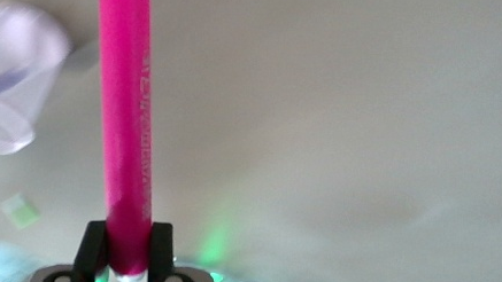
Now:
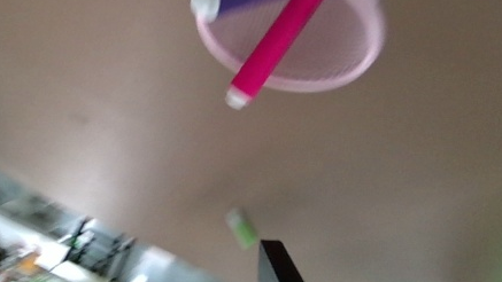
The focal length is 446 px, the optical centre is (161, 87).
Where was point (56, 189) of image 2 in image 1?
out of view
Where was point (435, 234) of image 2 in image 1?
hidden
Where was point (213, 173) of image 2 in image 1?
out of view
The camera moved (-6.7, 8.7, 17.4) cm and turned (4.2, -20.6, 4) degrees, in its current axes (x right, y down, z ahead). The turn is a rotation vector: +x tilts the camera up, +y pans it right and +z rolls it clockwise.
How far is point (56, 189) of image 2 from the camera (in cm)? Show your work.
In image 1: out of view, so can't triangulate
Depth ≈ 112.9 cm
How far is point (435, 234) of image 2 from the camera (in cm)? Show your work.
In image 1: hidden, so can't triangulate
Depth ≈ 52.0 cm
